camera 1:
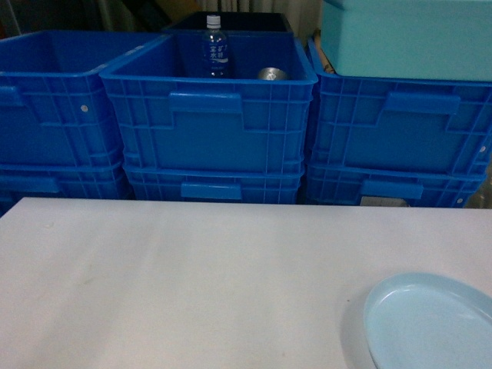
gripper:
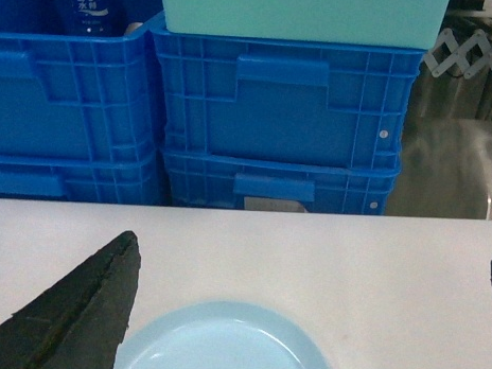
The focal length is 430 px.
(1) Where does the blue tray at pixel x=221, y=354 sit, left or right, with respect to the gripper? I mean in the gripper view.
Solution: left
